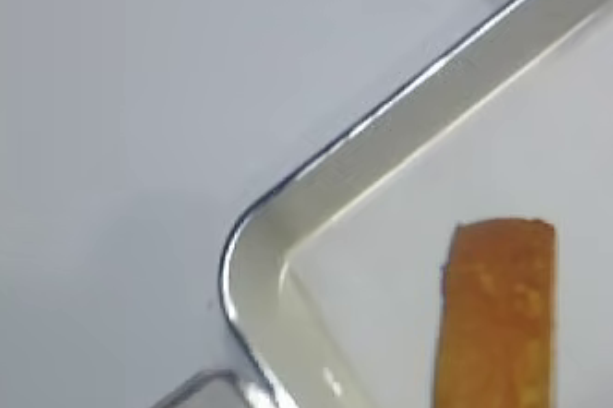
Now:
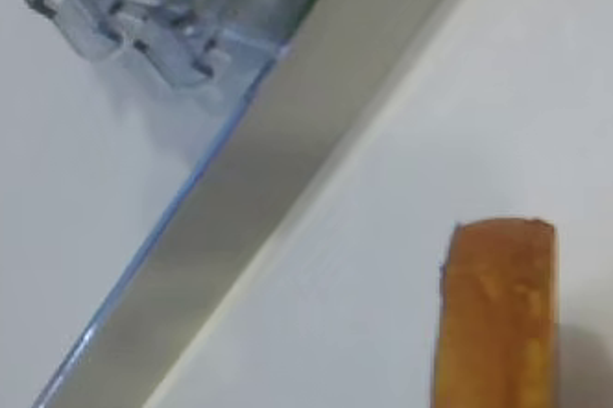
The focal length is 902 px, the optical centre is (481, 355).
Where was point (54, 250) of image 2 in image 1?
[293, 22]
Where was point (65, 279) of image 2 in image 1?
[304, 51]
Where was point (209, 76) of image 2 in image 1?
out of view
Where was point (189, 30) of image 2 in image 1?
out of view
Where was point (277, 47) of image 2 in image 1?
out of view
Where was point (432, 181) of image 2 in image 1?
out of view
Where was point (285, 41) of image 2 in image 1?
out of view
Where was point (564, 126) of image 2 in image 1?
out of view
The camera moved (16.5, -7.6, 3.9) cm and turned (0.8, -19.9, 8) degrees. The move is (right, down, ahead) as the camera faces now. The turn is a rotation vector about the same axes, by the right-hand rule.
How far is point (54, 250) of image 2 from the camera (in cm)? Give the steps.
Same point in image 1: (293, 22)
Lens distortion: small
Without the rotation = (293, 22) rotated by (-0.8, 19.9, -8) degrees = (566, 50)
Parallax in x = 566 - 54 = 512 px
Pixels from centre = 566 - 481 = 85 px
Depth = (focal length * move right - pixels from centre * move ahead) / parallax = (902 * 16.5 - 85 * 3.9) / 512 = (14883 - 331.5) / 512 = 14551.5 / 512 = 28.4 cm
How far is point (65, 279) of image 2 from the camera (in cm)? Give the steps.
Same point in image 1: (304, 51)
Lens distortion: small
Without the rotation = (304, 51) rotated by (-0.8, 19.9, -8) degrees = (580, 75)
Parallax in x = 580 - 65 = 515 px
Pixels from centre = 580 - 481 = 99 px
Depth = (focal length * move right - pixels from centre * move ahead) / parallax = (902 * 16.5 - 99 * 3.9) / 515 = (14883 - 386.1) / 515 = 14496.9 / 515 = 28.1 cm
